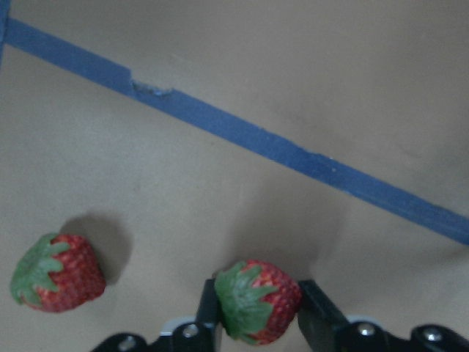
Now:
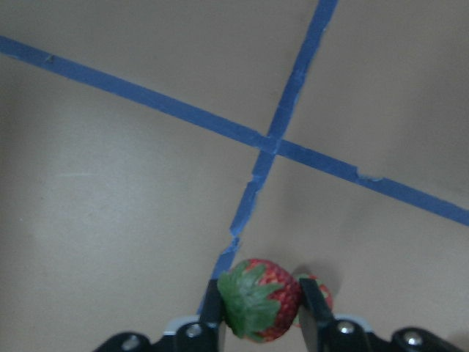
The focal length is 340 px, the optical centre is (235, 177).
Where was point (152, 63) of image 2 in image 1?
out of view
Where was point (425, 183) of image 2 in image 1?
[239, 102]
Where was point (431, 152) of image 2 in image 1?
[245, 48]
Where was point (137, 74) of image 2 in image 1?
out of view
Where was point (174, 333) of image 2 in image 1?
on the gripper
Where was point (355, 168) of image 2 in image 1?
[128, 71]
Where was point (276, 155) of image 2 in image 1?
[4, 45]
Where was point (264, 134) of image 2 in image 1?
out of view
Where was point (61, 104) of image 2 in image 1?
out of view
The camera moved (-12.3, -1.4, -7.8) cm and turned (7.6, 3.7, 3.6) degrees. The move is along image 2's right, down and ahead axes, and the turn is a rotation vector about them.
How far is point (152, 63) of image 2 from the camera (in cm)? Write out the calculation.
Same point in image 1: out of view, so can't triangulate
Depth by eye ≈ 19.5 cm
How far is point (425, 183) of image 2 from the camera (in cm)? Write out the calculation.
Same point in image 1: (239, 102)
Lens distortion: small
Corrected for the turn = (239, 102) rotated by (-7.6, -3.7, -3.6) degrees = (214, 149)
Disparity in x = 214 - 425 = -211 px
Pixels from centre = 214 - 235 = -21 px
Depth = (focal length × move right - pixels from centre × move ahead) / disparity = (340 × (-12.3) - (-21) × (-7.8)) / (-211) = (-4182 - 163.8) / (-211) = -4345.8 / (-211) = 20.6 cm
